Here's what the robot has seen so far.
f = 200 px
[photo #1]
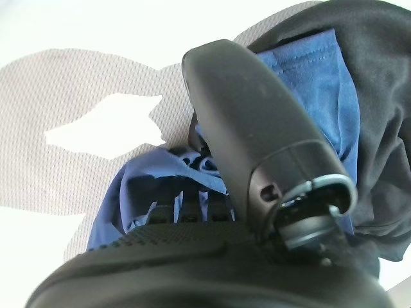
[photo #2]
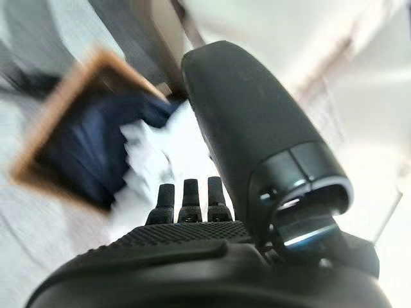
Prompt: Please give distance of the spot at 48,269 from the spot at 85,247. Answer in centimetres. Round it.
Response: Around 13 centimeters

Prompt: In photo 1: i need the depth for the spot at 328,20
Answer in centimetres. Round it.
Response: Around 14 centimeters

